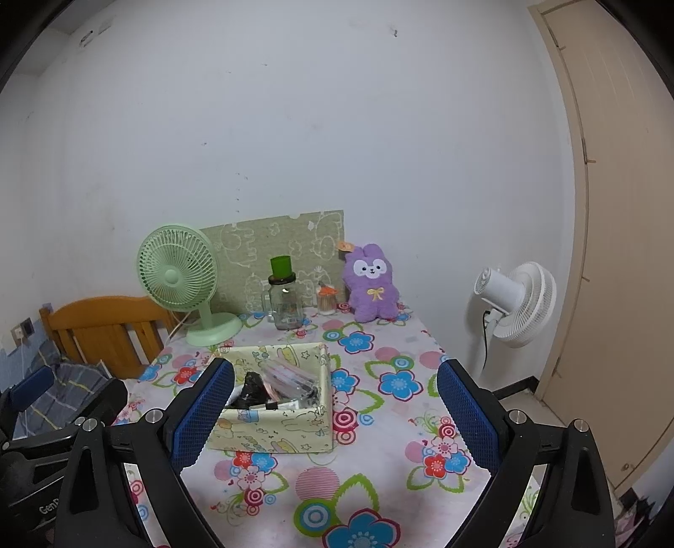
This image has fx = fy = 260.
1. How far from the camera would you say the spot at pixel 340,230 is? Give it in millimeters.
Maybe 743 millimeters.
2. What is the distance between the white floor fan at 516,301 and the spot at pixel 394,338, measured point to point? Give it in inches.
Looks like 17.1 inches.
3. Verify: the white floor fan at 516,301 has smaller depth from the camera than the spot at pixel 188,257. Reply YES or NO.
NO.
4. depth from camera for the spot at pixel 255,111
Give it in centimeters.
Estimated at 59.0 centimeters.
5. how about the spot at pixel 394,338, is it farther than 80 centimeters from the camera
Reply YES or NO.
NO.
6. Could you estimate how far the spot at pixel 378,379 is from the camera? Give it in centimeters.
It's roughly 45.8 centimeters from the lens.
